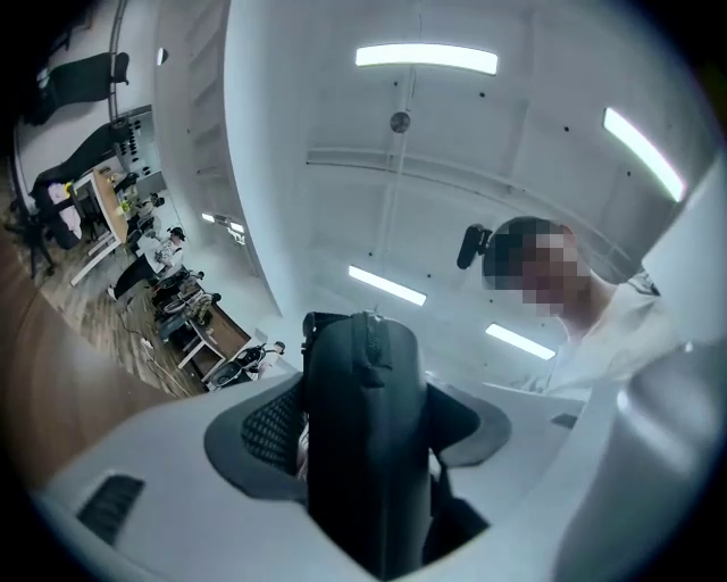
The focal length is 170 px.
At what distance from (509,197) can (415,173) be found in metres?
1.17

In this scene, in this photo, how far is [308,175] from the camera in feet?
8.09

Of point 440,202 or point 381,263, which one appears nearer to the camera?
point 440,202

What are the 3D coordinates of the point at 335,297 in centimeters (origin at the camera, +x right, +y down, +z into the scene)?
(-58.3, 16.1, 377.2)

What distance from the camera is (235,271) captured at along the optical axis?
4.39 metres

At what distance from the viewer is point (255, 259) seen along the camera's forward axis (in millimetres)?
2486

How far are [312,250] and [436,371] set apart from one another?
331.7cm

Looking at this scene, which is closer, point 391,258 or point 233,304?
point 391,258

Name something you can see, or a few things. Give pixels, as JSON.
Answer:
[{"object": "case", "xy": [364, 456]}]

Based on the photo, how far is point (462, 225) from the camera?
77.73 inches

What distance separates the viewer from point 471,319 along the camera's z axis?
265.0 cm

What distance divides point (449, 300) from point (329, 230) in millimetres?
2480

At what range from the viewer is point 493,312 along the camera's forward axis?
2.39 m

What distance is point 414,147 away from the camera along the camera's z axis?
5.555 feet

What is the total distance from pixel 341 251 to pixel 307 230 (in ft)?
2.52

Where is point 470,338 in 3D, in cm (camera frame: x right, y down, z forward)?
(203.0, 90.0, 282.8)

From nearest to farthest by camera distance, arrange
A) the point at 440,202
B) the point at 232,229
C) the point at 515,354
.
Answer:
the point at 440,202
the point at 515,354
the point at 232,229

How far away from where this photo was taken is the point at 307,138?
2053 mm
